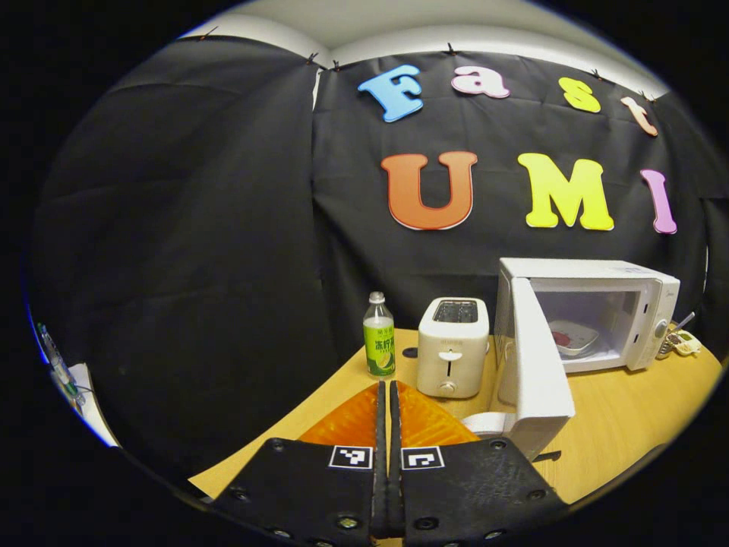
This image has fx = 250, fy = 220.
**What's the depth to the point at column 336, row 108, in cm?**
71.7 cm

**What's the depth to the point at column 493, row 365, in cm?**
42.7 cm

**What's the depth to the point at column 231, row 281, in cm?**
57.6 cm

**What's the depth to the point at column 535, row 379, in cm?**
10.3 cm

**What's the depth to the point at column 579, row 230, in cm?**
50.7 cm

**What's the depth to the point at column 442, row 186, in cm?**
64.8 cm

